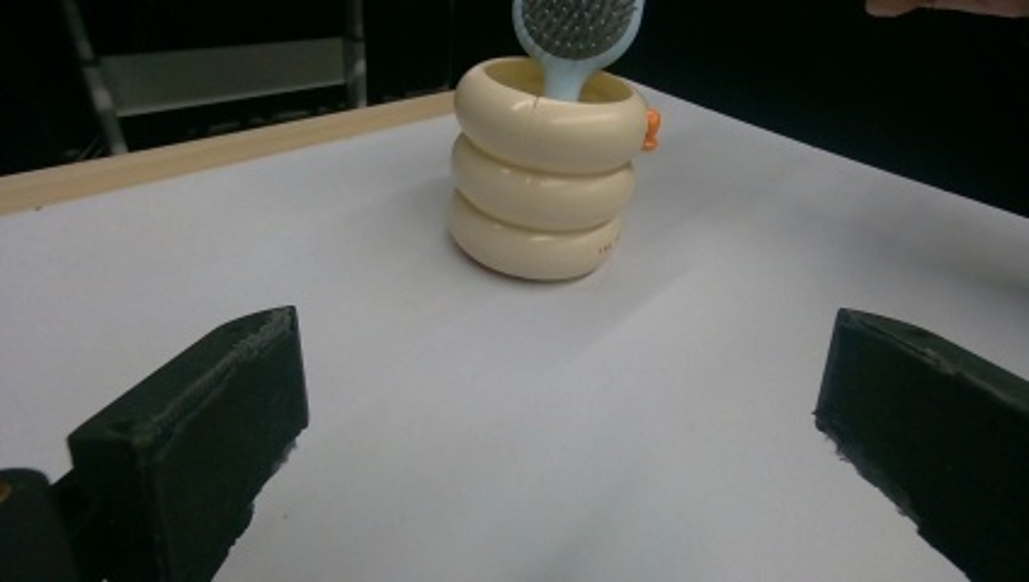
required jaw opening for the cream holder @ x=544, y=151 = 3.9 inches
